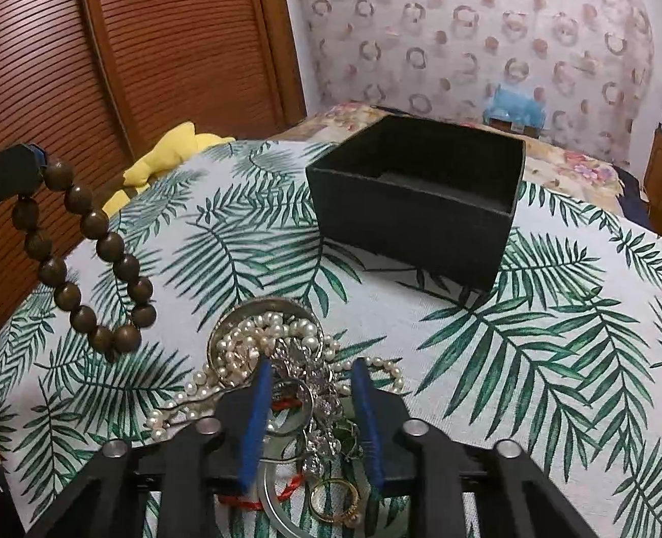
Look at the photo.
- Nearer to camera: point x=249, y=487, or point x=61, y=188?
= point x=249, y=487
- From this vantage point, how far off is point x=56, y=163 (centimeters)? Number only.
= 8.0
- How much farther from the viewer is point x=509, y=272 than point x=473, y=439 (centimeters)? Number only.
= 6.8
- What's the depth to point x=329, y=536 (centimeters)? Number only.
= 9.3
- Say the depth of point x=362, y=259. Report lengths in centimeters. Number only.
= 20.9
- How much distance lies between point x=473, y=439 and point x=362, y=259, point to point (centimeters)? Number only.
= 13.2
